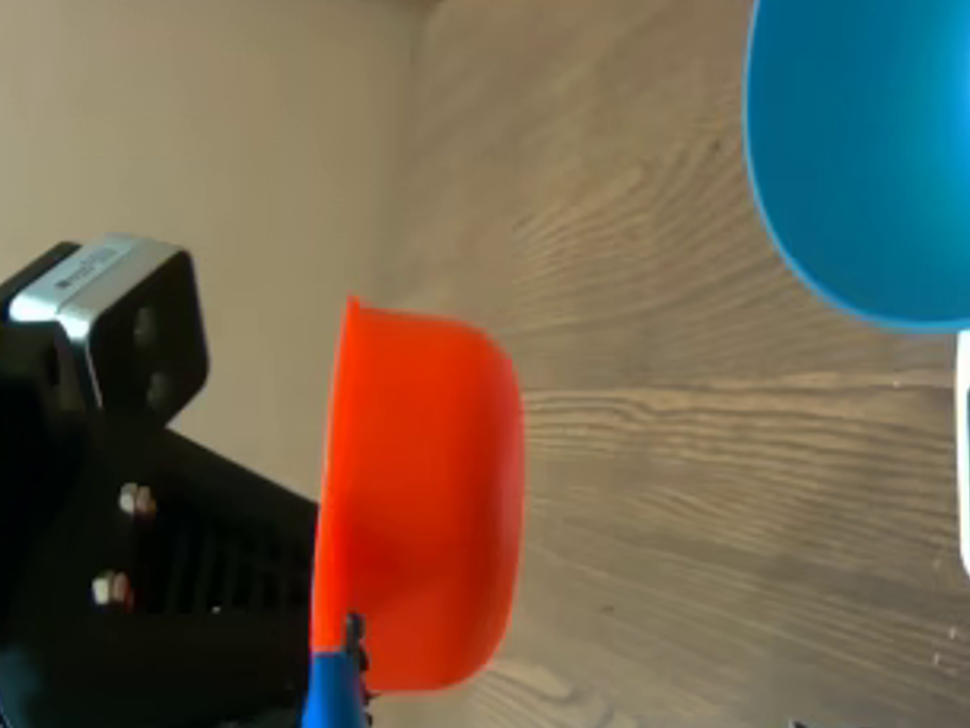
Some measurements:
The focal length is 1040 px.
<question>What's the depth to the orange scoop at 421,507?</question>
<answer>about 14.2 centimeters</answer>
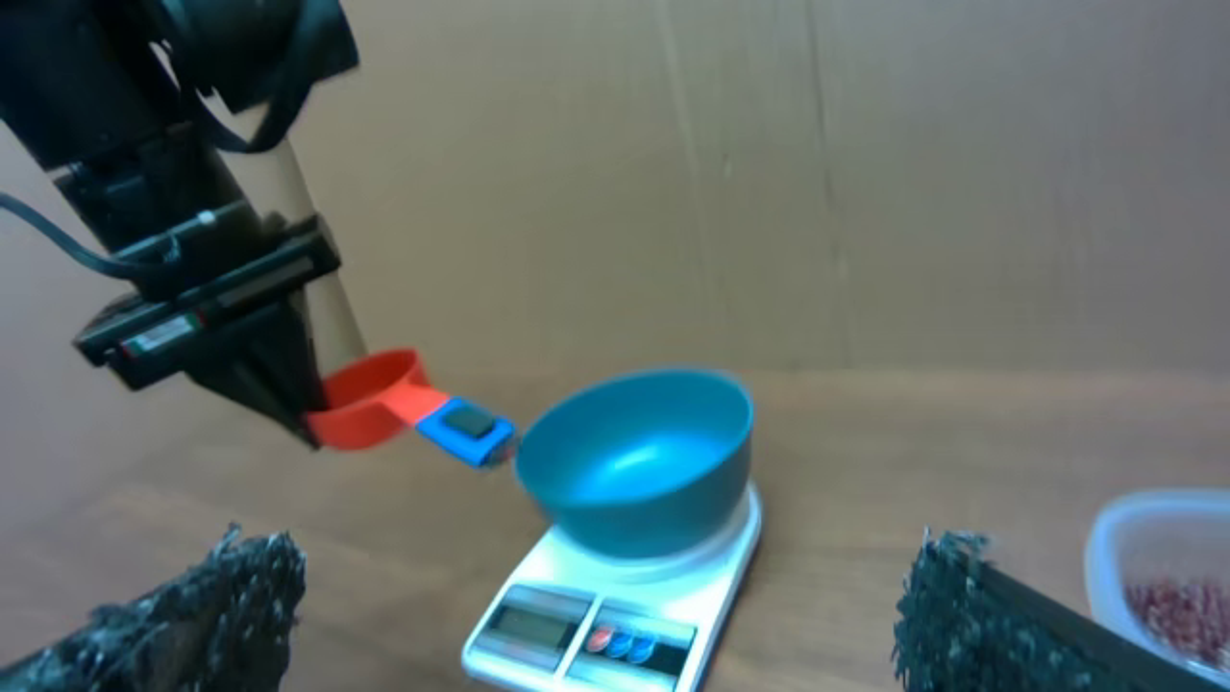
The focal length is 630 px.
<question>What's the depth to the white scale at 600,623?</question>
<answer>about 38.2 centimeters</answer>
